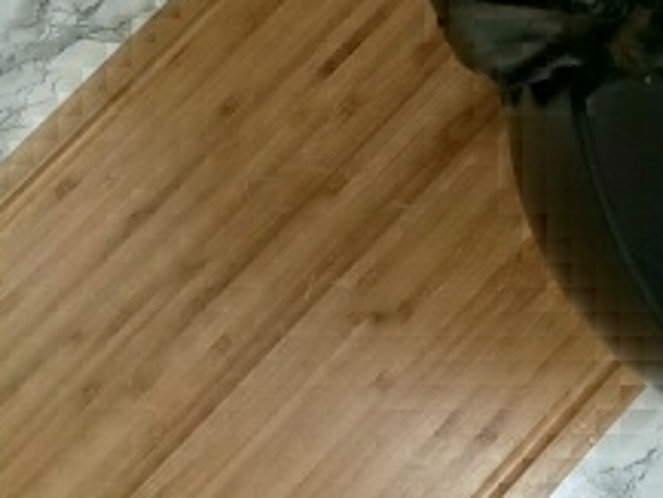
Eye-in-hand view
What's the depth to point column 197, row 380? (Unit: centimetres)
Roughly 44.3 centimetres.
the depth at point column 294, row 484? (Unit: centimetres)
Roughly 43.1 centimetres.
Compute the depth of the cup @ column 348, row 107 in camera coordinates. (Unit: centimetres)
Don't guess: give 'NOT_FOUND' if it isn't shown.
NOT_FOUND
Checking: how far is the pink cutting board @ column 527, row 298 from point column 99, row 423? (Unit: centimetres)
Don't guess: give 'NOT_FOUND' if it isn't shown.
NOT_FOUND
